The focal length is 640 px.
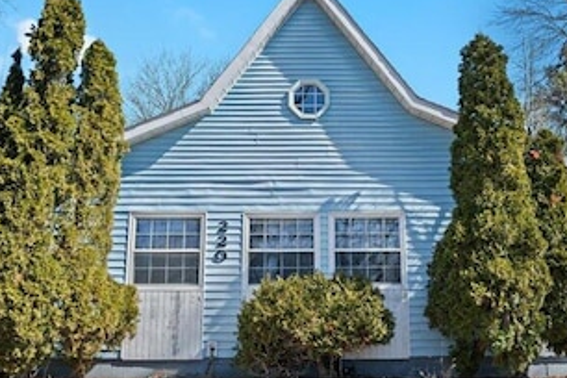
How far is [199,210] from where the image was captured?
10.8m

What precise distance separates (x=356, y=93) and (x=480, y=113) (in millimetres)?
2415

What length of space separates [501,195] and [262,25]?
503 centimetres

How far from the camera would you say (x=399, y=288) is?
10502mm

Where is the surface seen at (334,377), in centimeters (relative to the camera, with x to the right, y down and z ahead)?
(80, 291, 1002)

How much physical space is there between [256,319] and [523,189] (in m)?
4.39

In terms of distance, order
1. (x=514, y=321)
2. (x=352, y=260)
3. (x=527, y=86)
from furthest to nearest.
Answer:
1. (x=527, y=86)
2. (x=352, y=260)
3. (x=514, y=321)

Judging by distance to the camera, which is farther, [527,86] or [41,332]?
[527,86]

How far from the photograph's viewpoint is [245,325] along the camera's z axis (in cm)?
977

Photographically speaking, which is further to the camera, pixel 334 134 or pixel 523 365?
pixel 334 134

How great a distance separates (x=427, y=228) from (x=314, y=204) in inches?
76.1

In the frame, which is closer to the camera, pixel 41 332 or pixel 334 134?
pixel 41 332

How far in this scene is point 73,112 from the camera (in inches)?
396

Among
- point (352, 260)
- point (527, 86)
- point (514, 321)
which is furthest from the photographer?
point (527, 86)

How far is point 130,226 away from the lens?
35.2 feet

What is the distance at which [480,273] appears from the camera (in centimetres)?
898

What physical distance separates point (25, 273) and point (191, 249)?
8.85ft

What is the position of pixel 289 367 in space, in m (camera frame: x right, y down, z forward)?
(0.11, 2.70, 9.80)

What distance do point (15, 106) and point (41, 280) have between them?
8.73 ft

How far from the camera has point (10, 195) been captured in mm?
9101

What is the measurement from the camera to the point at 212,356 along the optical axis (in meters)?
10.3

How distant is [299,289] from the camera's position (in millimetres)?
9717

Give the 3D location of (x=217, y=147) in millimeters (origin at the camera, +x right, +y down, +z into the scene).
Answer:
(-1110, -718, 11041)
